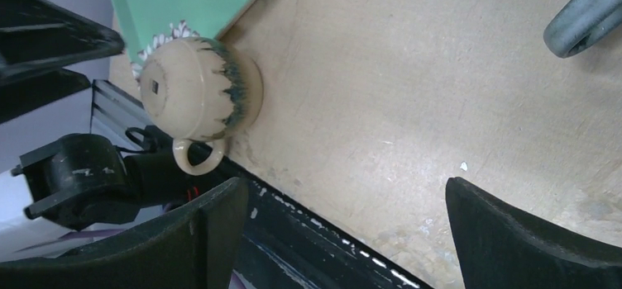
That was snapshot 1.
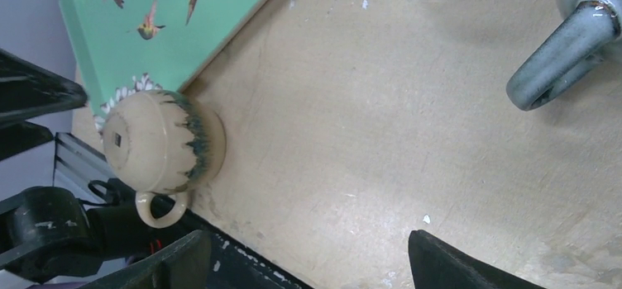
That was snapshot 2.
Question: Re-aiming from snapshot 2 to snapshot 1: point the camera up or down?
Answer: Down

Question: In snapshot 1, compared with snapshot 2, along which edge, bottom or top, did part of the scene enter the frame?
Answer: Bottom

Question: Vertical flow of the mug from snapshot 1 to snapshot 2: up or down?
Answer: Down

